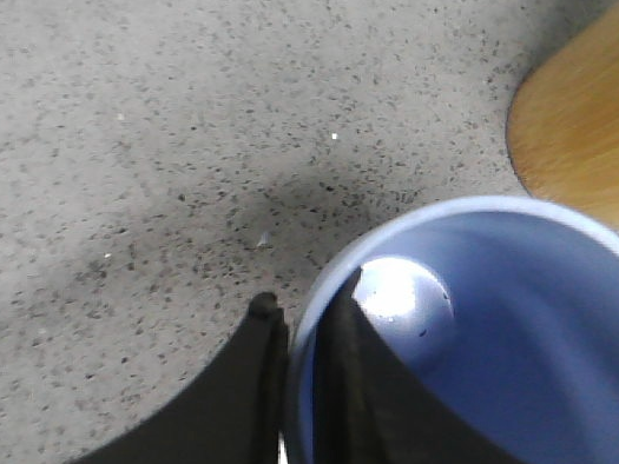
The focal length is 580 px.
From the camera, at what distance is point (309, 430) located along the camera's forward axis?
116mm

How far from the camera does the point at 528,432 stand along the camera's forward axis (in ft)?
0.51

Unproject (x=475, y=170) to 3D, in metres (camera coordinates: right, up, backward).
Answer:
(0.071, 0.026, -0.246)

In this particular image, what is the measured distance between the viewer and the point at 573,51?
8.13 inches

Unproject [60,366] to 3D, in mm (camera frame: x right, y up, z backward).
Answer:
(-94, -51, -223)

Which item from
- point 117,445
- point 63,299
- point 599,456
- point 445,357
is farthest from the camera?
point 63,299

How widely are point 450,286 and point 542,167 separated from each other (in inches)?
2.91

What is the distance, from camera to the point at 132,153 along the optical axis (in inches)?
9.30

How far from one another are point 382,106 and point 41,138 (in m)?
0.14

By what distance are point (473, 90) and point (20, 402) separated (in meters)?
0.22

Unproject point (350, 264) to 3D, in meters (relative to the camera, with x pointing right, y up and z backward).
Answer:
(0.008, -0.006, -0.116)

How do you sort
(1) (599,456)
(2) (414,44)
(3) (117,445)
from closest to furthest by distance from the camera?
(3) (117,445) < (1) (599,456) < (2) (414,44)

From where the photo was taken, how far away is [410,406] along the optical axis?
81 millimetres

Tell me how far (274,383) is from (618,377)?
8.5cm

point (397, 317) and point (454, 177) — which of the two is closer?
point (397, 317)

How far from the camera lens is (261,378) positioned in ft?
0.29

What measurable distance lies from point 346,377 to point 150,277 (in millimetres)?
156

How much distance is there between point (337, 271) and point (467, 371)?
3.45 inches

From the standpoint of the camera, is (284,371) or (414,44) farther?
(414,44)

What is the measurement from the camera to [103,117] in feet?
0.78

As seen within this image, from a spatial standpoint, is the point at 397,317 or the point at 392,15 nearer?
the point at 397,317

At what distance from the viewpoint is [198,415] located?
76mm

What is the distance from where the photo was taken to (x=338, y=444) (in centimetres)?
8.7
